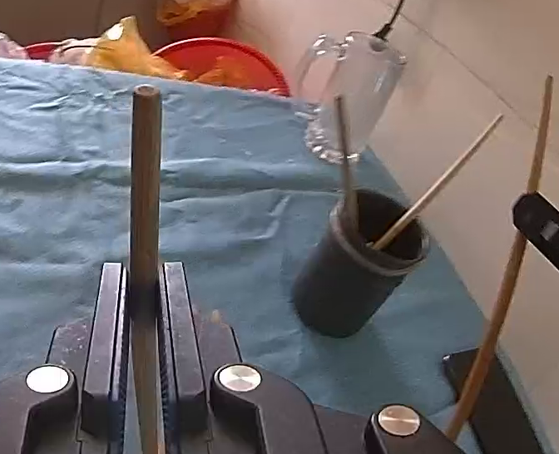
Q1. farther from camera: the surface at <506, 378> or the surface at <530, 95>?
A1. The surface at <530, 95>.

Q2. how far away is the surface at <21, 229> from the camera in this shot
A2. Depth: 36.7 centimeters.

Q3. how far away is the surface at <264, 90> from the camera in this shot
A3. Close to 103.4 centimeters.

